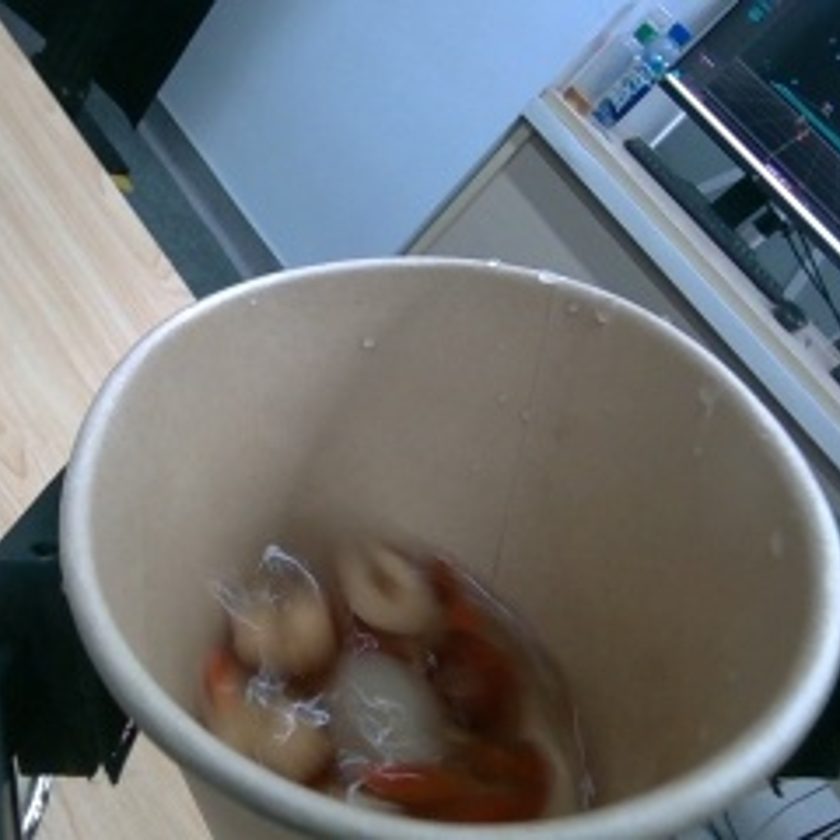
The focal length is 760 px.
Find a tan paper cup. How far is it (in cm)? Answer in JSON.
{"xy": [456, 407], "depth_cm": 11.4}
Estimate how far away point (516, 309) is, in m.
0.100
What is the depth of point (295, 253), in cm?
174.9
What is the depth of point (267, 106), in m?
1.710
